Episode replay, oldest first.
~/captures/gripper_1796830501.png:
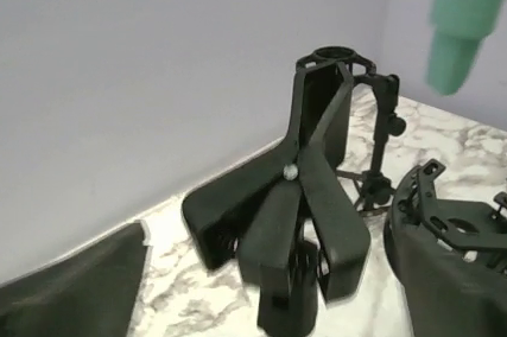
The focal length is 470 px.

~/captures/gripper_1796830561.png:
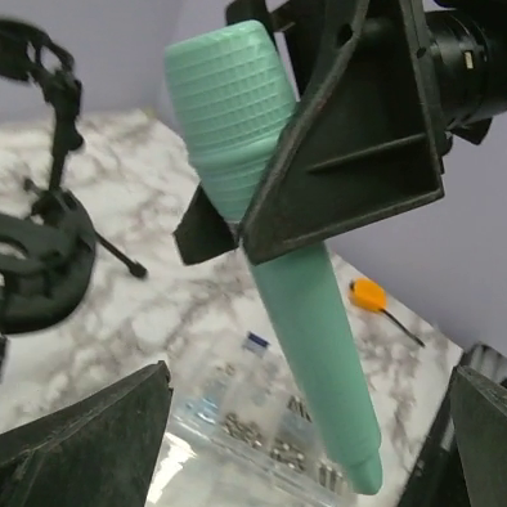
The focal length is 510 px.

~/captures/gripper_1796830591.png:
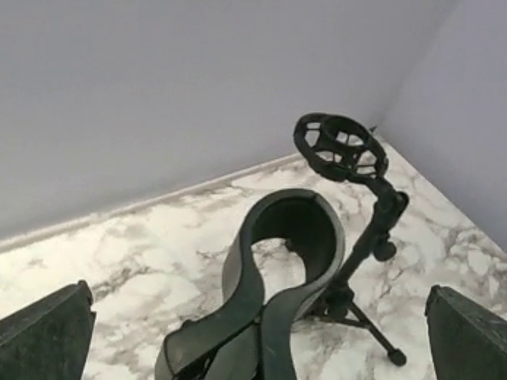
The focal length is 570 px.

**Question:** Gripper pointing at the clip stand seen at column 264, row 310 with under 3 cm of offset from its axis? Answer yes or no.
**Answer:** No

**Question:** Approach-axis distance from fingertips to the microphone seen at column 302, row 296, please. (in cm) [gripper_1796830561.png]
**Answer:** 5.8 cm

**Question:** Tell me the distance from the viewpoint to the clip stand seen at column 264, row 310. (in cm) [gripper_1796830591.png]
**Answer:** 21.3 cm

